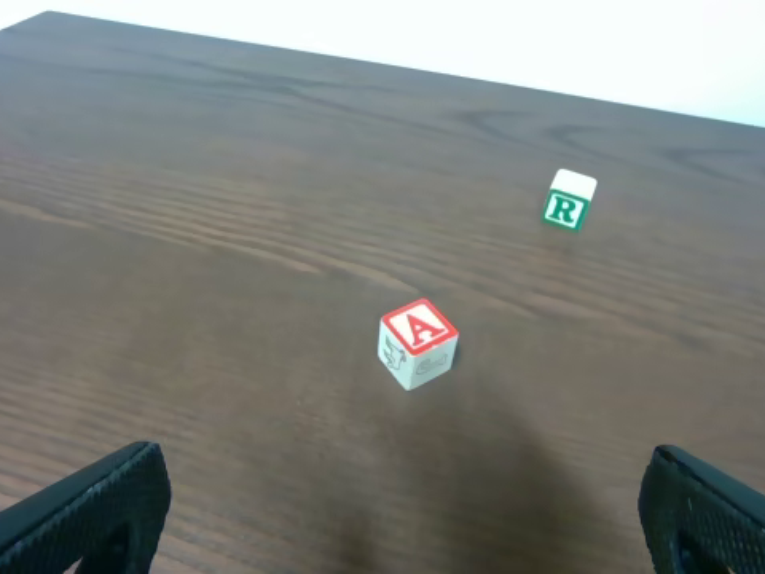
Give the lateral move that would center the gripper on the block at (419, 335). 1.0 centimeters to the right
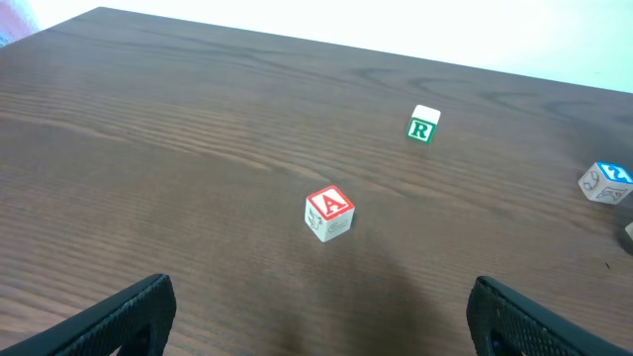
Give the lateral move that would center the gripper on the block at (330, 207). 1.0 centimeters to the right
